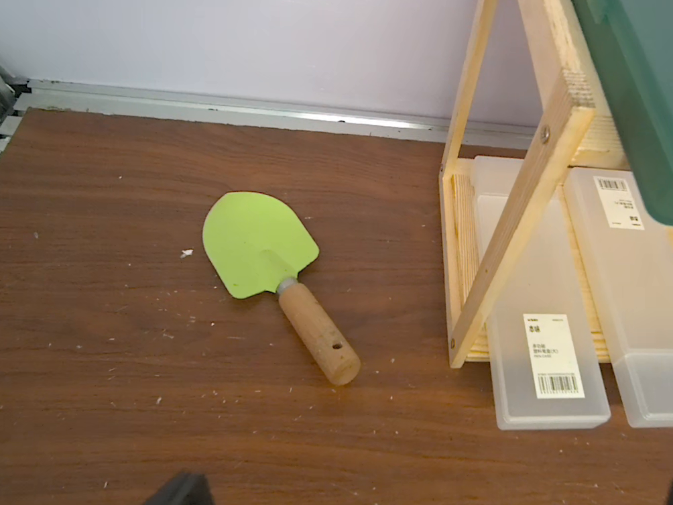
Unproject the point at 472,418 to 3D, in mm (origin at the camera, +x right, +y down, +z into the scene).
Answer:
(98, 111, 315)

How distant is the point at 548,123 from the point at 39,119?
46.6 cm

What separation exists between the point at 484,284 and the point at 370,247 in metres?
0.152

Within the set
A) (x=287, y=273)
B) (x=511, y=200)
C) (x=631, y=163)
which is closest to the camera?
(x=631, y=163)

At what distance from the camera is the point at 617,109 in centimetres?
14.8

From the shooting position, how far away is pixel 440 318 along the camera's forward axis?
35.3cm

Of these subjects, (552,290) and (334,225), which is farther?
(334,225)

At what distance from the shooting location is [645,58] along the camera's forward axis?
134 mm

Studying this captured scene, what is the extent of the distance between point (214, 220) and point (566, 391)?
0.294 m

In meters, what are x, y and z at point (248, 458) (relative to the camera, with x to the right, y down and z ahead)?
(-0.051, 0.121, 0.315)

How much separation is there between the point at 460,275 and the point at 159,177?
0.271 meters

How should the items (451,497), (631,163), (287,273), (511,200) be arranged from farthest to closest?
(287,273), (451,497), (511,200), (631,163)

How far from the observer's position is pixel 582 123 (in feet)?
0.455

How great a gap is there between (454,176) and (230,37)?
9.47 inches

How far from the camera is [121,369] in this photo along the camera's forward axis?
1.146 ft

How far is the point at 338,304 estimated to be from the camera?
36.3 cm

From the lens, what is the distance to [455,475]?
299mm

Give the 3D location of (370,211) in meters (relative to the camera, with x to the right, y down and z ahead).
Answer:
(0.033, -0.034, 0.408)

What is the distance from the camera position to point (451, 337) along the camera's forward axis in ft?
1.109

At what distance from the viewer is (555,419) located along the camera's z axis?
26.3 cm

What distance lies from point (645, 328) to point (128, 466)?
34.6cm

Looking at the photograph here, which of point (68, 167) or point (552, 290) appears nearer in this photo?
point (552, 290)

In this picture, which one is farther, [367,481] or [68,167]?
[68,167]
